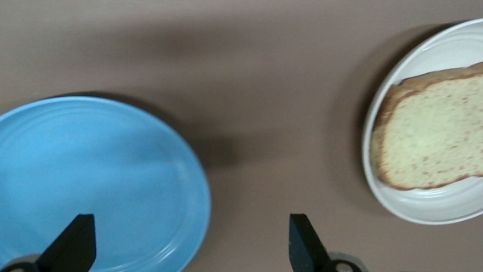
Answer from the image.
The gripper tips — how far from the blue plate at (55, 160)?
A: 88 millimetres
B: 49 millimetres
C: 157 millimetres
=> C
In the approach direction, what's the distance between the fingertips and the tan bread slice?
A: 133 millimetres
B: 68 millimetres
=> A
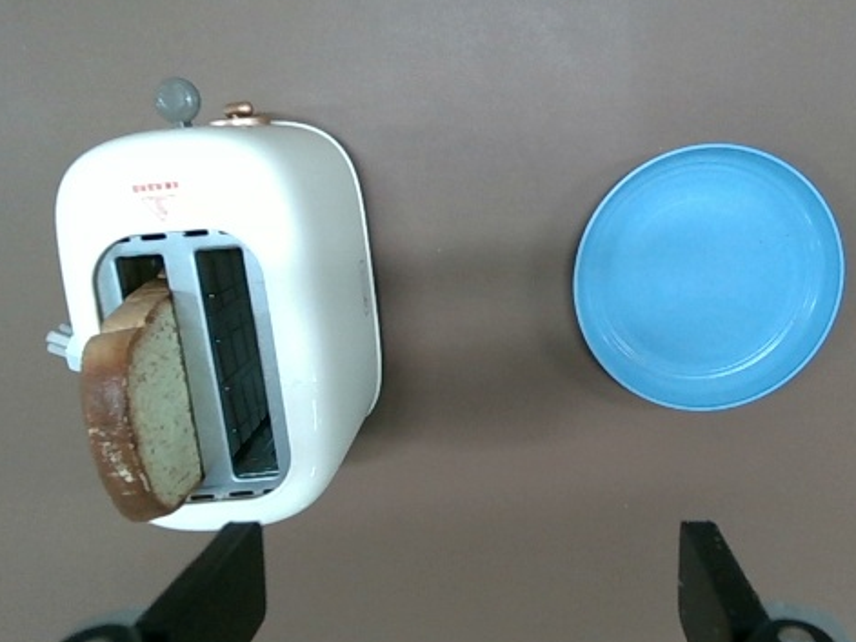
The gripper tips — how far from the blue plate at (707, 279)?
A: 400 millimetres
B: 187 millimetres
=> A
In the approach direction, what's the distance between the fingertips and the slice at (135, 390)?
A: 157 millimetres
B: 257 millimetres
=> A
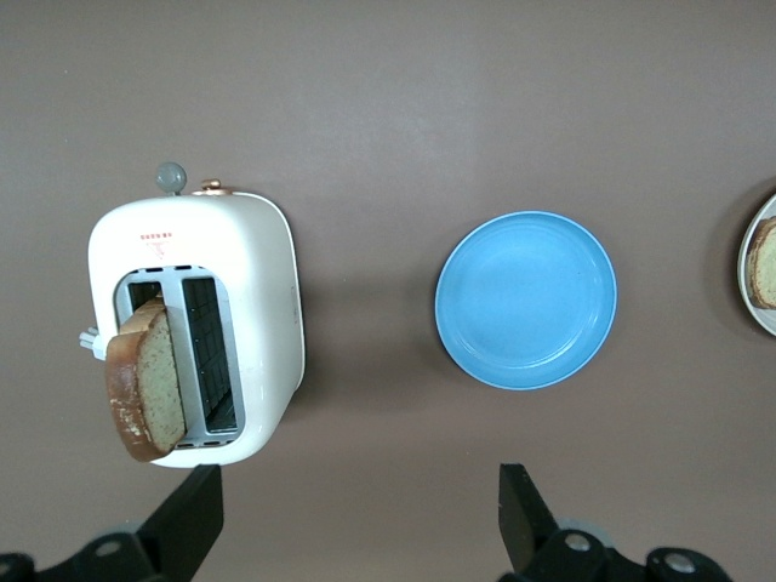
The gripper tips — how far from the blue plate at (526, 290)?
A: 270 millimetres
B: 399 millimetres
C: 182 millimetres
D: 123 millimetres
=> B
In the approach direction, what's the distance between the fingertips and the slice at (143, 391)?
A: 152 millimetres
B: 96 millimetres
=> A
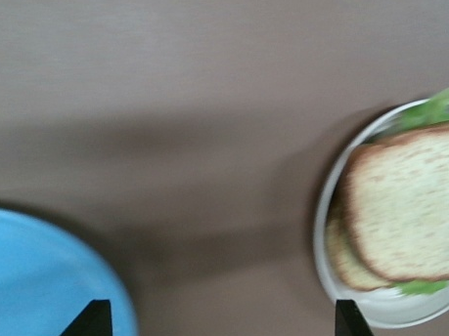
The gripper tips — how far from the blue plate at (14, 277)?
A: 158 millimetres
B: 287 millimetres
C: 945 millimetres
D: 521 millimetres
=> A
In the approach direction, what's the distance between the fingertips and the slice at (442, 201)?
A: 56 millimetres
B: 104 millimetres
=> B
